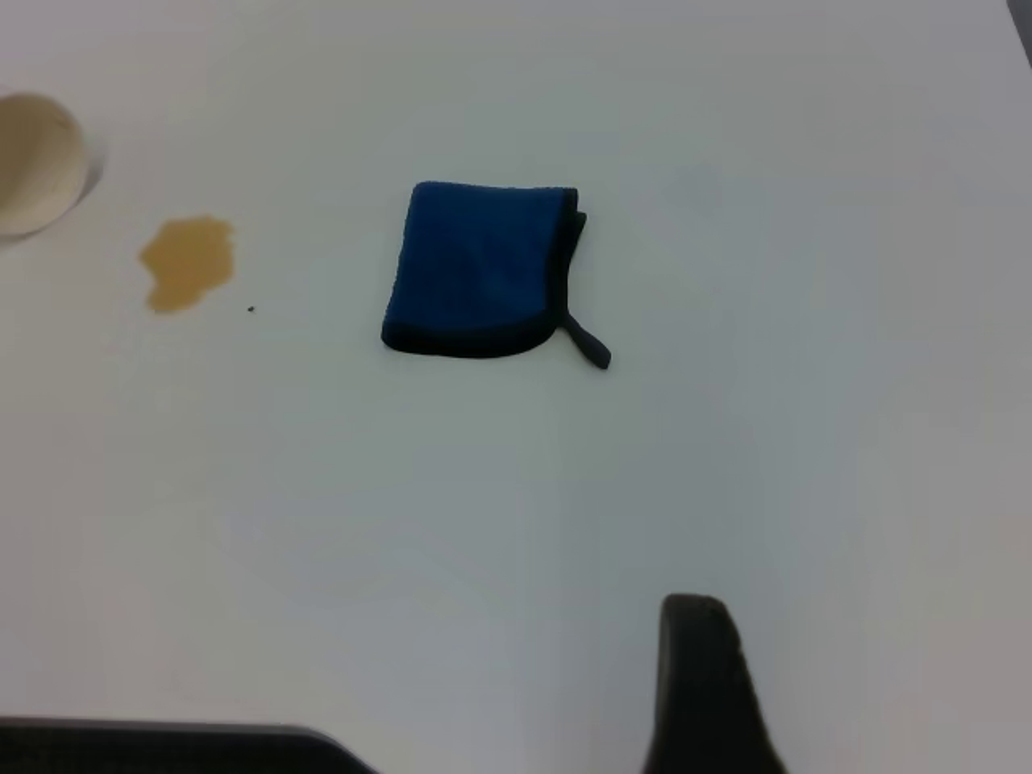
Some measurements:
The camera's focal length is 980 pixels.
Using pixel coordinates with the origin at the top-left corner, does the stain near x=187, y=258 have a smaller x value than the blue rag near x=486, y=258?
yes
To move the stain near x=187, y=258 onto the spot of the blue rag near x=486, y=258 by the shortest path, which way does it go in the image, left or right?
right
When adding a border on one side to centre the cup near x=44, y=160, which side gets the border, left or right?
left
